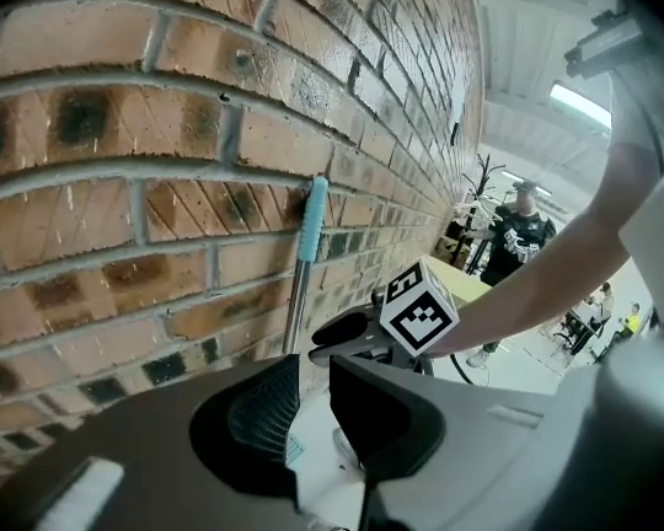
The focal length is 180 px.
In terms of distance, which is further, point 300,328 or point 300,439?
point 300,439

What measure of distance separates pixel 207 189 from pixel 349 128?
0.192m

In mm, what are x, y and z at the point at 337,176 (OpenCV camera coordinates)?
(9, -120, 238)

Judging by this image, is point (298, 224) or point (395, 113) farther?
point (395, 113)

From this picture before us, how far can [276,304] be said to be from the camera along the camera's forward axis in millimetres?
262

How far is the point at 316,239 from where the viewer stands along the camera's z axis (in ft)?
0.731

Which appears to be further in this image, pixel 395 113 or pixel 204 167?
pixel 395 113

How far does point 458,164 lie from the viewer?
109.0 cm

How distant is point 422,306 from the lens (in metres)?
0.183

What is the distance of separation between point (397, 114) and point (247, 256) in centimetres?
35.3

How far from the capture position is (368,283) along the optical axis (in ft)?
1.888

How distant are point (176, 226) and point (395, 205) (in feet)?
1.506

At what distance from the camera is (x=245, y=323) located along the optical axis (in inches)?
8.97

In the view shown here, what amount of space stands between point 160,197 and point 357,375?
16.8cm

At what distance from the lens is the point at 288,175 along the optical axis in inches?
7.00

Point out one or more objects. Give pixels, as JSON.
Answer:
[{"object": "person", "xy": [518, 236]}]

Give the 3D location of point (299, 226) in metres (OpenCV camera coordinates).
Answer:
(-0.040, -0.049, 0.227)

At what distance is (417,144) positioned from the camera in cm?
40.3
